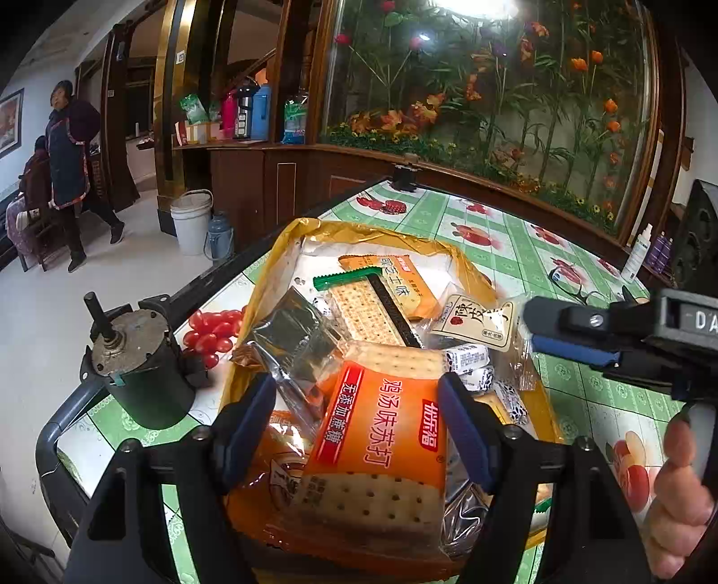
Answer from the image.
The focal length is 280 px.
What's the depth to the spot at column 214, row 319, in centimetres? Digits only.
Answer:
21.4
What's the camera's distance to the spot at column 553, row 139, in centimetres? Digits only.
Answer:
94.3
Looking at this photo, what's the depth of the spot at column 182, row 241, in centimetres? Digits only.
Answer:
158.5
